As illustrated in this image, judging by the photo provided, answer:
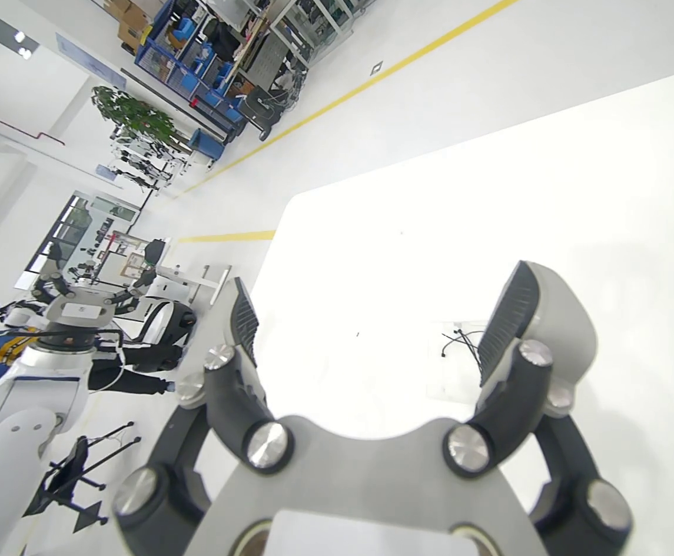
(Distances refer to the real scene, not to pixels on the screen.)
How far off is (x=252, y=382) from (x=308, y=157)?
2815 mm

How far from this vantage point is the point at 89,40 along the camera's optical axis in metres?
3.681

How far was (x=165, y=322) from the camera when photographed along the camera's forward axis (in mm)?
2750

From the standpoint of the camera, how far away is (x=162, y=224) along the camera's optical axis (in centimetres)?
539.8

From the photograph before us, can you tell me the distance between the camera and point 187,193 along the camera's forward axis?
5.389m

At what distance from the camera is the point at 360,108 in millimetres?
2204

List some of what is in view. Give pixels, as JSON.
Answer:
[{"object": "zip ties", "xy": [461, 342]}]

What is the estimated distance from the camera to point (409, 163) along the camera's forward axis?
53.7 cm

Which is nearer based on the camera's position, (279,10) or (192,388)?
(192,388)

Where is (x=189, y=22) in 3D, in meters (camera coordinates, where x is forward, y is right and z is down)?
(3.714, -2.017, -3.576)

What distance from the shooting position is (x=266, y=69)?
3445 millimetres

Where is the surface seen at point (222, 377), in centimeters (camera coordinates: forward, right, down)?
(8.3, -3.2, 2.8)

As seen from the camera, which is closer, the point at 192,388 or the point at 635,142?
the point at 192,388

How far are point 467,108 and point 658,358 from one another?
1618 millimetres

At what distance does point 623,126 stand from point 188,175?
21.320 ft

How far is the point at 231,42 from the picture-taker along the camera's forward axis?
3.680 metres

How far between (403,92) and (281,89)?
2.552 meters

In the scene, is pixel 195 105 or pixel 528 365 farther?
pixel 195 105
